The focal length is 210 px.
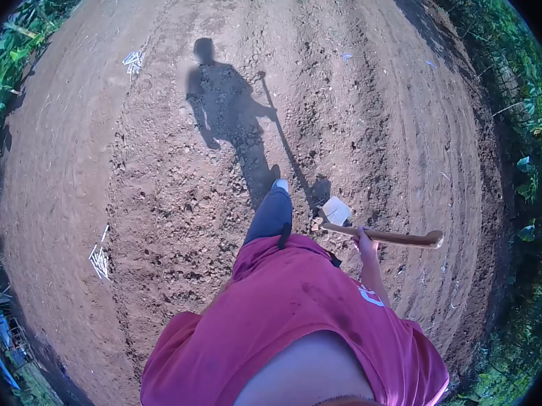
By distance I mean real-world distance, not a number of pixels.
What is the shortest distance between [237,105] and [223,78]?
317mm

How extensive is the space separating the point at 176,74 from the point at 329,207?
1625 mm

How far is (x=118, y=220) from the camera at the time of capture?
50.17 inches

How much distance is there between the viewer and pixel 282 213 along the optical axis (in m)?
0.759

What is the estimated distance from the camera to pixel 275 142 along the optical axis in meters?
1.421

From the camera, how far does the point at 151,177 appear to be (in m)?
1.410

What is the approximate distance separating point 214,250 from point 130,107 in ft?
4.425

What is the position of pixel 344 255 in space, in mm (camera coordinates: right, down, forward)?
(547, 383, 1448)

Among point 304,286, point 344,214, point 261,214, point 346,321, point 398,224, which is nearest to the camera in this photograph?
point 346,321

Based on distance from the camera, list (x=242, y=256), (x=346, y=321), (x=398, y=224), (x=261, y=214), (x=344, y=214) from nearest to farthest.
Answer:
(x=346, y=321)
(x=242, y=256)
(x=261, y=214)
(x=344, y=214)
(x=398, y=224)

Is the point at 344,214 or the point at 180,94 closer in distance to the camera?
the point at 344,214

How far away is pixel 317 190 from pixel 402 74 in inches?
57.04

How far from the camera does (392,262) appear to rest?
4.341 ft

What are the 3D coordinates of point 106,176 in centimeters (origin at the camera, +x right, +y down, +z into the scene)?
(-147.2, -25.3, 142.9)

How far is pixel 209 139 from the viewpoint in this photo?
1.421 meters

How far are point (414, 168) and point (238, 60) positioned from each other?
165.5 centimetres

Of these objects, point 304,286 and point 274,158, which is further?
point 274,158

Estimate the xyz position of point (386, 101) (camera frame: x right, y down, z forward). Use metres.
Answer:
(0.937, -0.827, 1.351)

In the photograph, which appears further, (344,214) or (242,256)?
(344,214)

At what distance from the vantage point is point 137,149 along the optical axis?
4.430 ft

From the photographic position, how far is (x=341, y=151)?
1418mm

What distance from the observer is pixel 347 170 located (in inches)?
57.02

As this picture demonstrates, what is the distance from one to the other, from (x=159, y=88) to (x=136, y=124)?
373 millimetres
